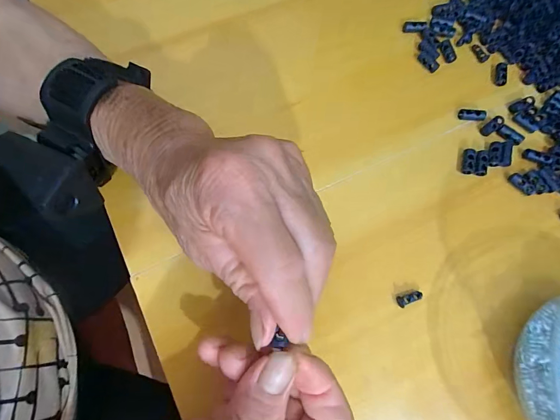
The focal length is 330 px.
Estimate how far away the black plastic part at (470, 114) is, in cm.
25.3
